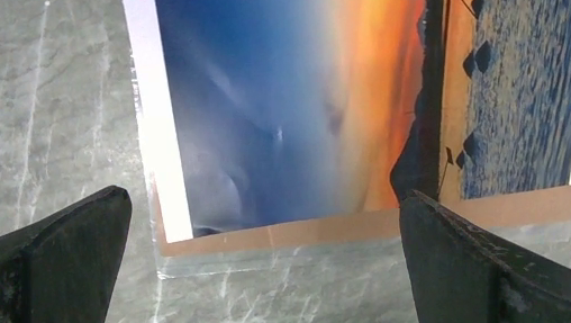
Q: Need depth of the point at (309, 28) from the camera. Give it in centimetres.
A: roughly 27.7 cm
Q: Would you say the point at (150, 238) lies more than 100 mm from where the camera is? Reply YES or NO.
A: YES
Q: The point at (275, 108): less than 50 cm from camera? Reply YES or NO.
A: YES
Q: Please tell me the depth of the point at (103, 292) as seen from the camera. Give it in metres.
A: roughly 0.130 m
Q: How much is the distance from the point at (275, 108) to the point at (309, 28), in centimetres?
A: roughly 5.2 cm
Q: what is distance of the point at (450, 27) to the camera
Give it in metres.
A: roughly 0.289 m
